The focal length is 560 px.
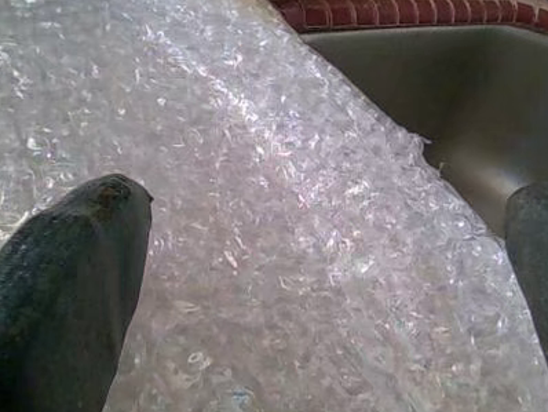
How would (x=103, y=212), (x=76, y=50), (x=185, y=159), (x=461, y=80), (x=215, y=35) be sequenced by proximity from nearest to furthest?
(x=103, y=212), (x=185, y=159), (x=76, y=50), (x=215, y=35), (x=461, y=80)

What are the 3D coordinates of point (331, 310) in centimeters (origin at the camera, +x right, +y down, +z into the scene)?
(1.3, 2.3, 12.1)

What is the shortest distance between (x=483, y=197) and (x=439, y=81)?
119 millimetres

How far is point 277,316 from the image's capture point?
0.117m

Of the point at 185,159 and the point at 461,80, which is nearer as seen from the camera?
the point at 185,159

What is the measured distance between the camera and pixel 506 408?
0.112 metres

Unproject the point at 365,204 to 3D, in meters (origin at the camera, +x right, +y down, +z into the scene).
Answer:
(0.025, -0.001, 0.151)

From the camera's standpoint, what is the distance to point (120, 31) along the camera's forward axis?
0.187 m

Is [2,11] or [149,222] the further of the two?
[2,11]

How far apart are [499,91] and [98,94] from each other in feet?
1.245

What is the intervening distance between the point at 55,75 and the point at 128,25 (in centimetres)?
3.9

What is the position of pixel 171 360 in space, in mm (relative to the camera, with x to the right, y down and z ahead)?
(-19, 28, 105)

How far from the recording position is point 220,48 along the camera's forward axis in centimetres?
19.1

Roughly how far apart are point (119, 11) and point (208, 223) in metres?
0.104

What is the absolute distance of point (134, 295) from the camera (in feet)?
0.309

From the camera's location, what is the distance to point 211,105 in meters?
0.168

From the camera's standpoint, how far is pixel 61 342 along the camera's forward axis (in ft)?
0.221

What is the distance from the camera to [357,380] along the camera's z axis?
0.108 m

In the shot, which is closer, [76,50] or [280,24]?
[76,50]

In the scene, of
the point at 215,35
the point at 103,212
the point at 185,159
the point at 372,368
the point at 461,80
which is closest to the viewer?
the point at 103,212

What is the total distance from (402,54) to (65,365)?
35.5cm

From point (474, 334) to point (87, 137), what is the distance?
0.356ft

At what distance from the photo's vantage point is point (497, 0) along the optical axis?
0.416 meters
